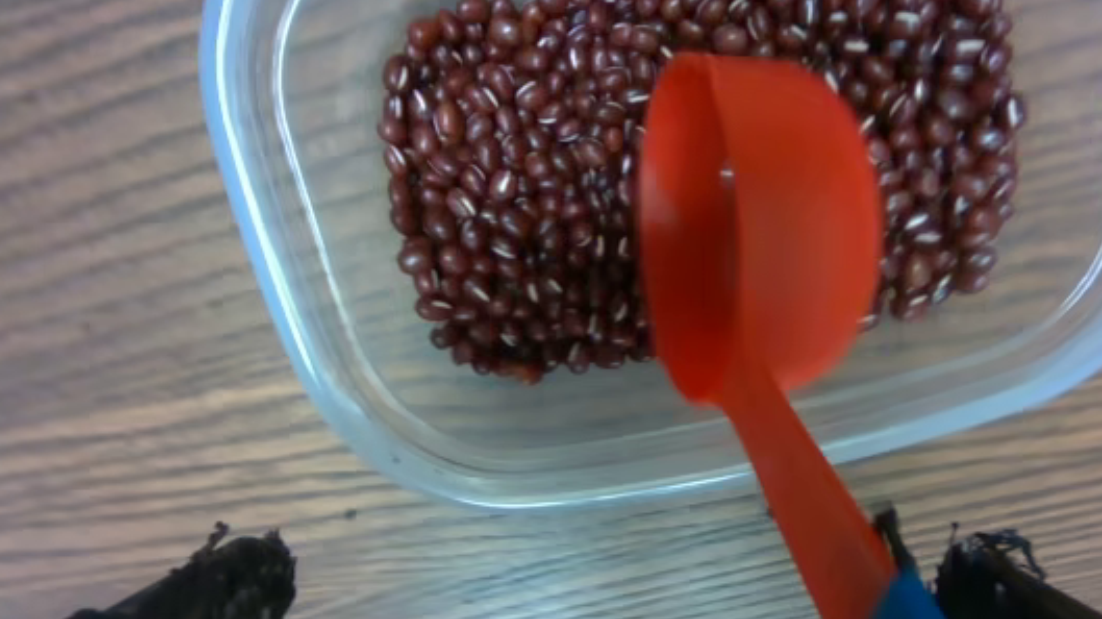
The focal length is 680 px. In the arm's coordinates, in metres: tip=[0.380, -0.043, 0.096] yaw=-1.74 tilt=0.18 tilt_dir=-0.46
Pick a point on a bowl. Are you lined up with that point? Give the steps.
Bowl: at (584, 438)
Spot straight below the gripper: (609, 483)
Offset right in the picture ≈ -0.005 m
Offset up in the picture ≈ -0.024 m, ignoring height (the point only appears above the landing spot because of the viewpoint)
Picture right, in the arm's axes = (cos(yaw), sin(yaw)) = (cos(-1.74), sin(-1.74)) = (-0.168, -0.986)
Picture up, in the arm's axes = (-sin(yaw), cos(yaw)) = (0.986, -0.168)
Move = offset right × picture right + offset up × picture up = -0.005 × (-0.168, -0.986) + (-0.024) × (0.986, -0.168) = (-0.023, 0.009) m
New position = tip + move = (0.380, -0.043) + (-0.023, 0.009) = (0.357, -0.034) m
Distance to move = √((-0.023)² + 0.009²) = 0.025 m
Lined up (within 0.02 m)? 0.025 ≥ 0.02, so no
